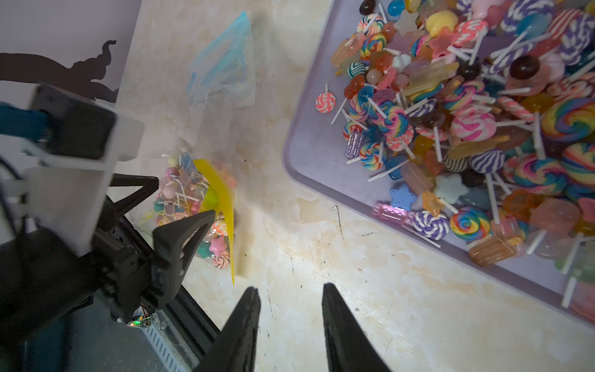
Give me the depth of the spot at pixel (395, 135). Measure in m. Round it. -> Approximately 0.19 metres.
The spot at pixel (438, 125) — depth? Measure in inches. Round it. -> Approximately 7 inches.
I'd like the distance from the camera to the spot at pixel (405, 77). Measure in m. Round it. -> Approximately 0.20 metres.
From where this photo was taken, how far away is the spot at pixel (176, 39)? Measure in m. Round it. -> Approximately 0.41 metres.
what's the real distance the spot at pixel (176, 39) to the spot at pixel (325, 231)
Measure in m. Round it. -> Approximately 0.44 metres.
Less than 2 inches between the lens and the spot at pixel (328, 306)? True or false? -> False.
